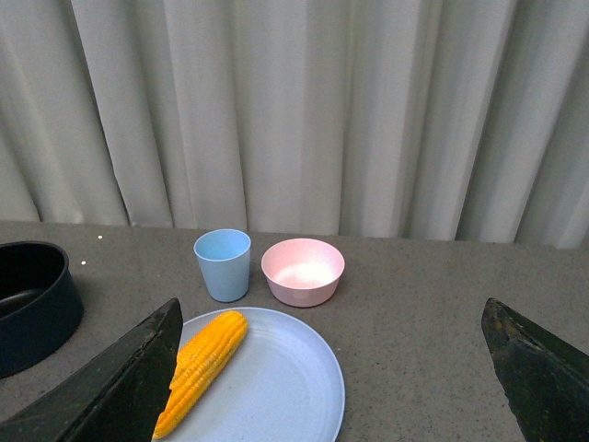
The corn located at (201, 359) lies to the gripper's left.
The along-axis distance from the fingertips to the corn located at (201, 359) works out to 184 mm.
In the camera picture, the vertical way to aim at the corn located at (201, 359) is down.
